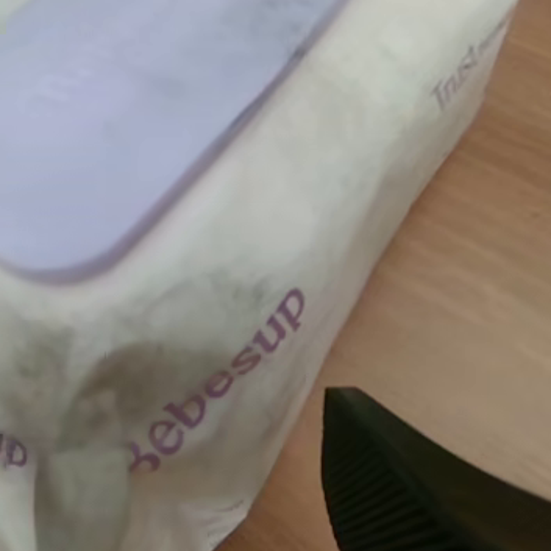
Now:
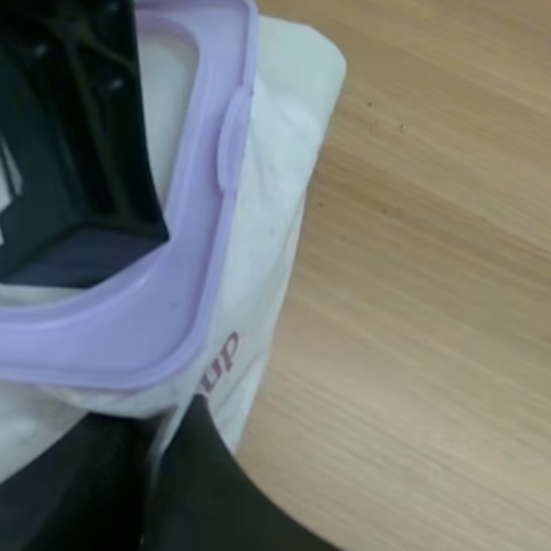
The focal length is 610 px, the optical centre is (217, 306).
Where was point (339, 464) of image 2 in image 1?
hidden
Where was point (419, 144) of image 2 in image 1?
out of view
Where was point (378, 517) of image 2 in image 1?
out of view
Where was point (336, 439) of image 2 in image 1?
hidden
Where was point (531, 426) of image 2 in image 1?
out of view
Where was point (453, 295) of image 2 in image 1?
out of view
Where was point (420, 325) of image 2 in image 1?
out of view
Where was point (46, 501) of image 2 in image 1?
on the gripper
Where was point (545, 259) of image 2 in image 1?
out of view
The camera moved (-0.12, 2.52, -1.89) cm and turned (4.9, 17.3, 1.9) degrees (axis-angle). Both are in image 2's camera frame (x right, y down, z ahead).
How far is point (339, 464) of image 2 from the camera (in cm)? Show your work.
Same point in image 1: hidden, so can't triangulate
Depth by eye ~ 18.1 cm
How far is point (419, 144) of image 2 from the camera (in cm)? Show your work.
Same point in image 1: out of view, so can't triangulate
Depth by eye ~ 26.1 cm
